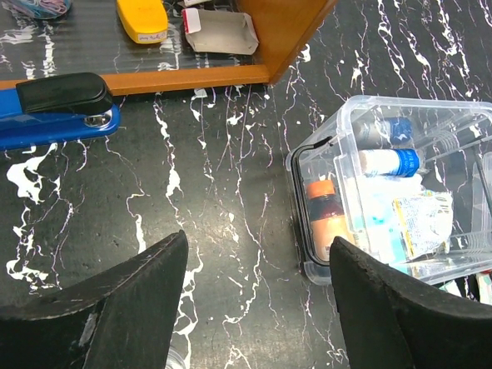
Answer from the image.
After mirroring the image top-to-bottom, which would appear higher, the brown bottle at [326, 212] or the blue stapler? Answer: the brown bottle
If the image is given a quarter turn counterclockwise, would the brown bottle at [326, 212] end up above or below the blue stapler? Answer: above
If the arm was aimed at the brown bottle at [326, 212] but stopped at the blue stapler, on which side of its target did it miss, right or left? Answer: left
